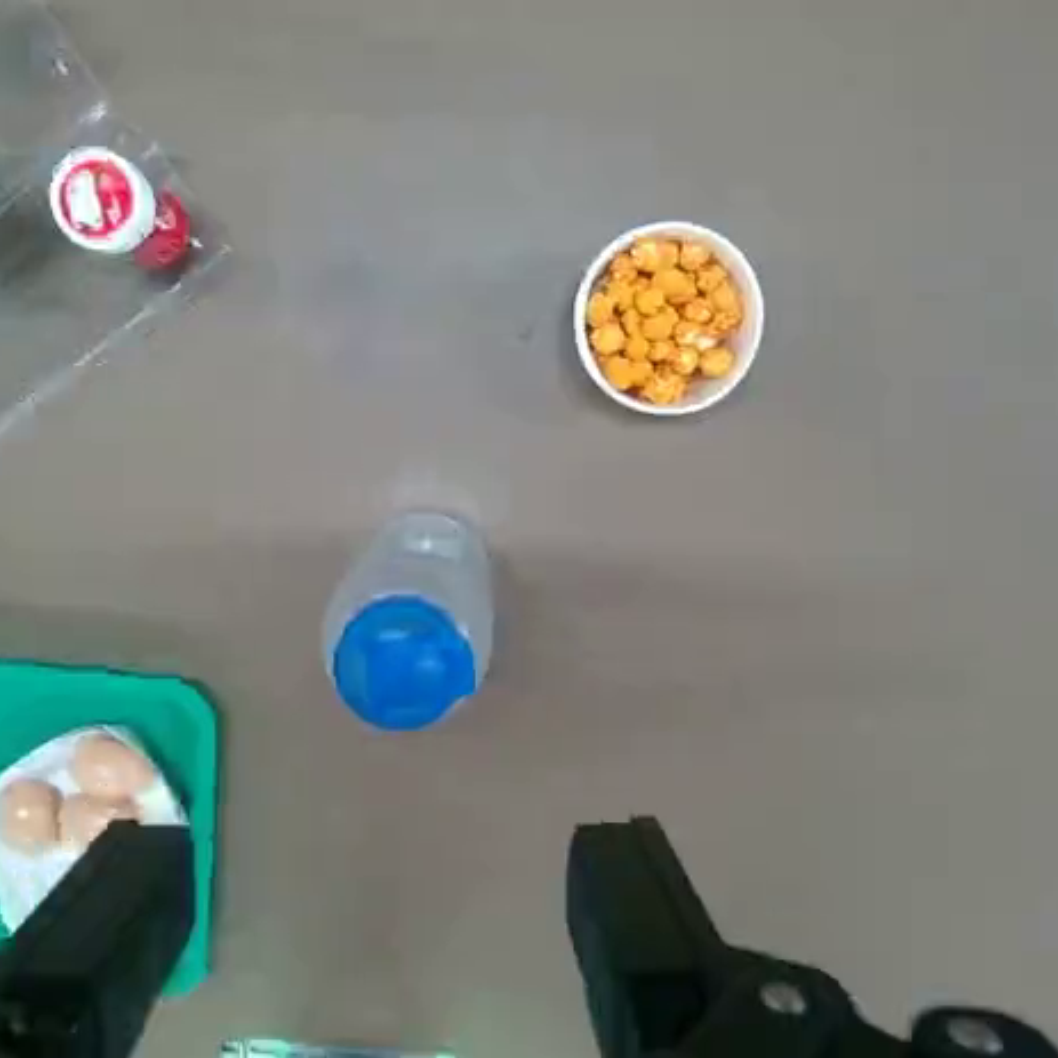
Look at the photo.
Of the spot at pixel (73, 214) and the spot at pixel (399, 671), the spot at pixel (399, 671) is higher.
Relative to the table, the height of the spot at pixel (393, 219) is 0.0 centimetres.
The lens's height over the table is 63.5 centimetres.
